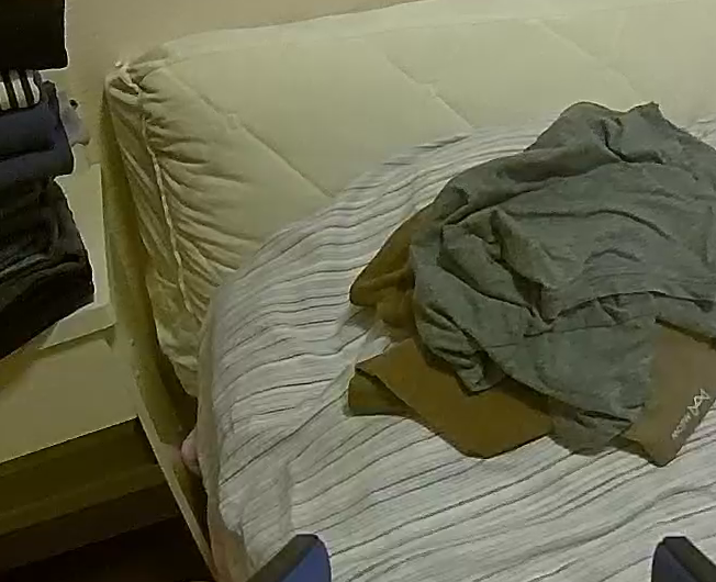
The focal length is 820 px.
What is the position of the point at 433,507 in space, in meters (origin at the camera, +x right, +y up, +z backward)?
(0.054, -0.161, -0.598)

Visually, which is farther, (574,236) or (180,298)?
(180,298)

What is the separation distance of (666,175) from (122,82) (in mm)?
637

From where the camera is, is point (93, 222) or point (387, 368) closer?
point (387, 368)

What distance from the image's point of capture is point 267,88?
92.0 cm

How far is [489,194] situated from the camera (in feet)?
2.182

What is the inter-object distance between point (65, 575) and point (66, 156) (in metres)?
0.921

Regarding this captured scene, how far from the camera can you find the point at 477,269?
637mm

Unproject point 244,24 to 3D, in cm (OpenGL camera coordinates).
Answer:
(-15.2, 33.7, -100.5)

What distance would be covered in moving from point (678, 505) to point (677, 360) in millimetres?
115

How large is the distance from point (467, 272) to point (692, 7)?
2.144 ft

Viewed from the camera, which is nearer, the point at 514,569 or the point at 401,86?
the point at 514,569

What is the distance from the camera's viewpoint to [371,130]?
0.930 m

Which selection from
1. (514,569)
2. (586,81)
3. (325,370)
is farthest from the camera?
(586,81)

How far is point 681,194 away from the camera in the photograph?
0.678 metres

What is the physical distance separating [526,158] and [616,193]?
0.269 ft

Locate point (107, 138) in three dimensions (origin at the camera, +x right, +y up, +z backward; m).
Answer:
(-0.334, 0.203, -1.044)

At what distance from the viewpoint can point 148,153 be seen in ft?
3.177

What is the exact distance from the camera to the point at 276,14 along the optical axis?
100.7 cm

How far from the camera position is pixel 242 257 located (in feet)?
3.153

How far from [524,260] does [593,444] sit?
0.492 feet

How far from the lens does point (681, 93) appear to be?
3.288ft

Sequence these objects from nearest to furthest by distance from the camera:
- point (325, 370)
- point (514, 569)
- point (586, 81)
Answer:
point (514, 569) < point (325, 370) < point (586, 81)
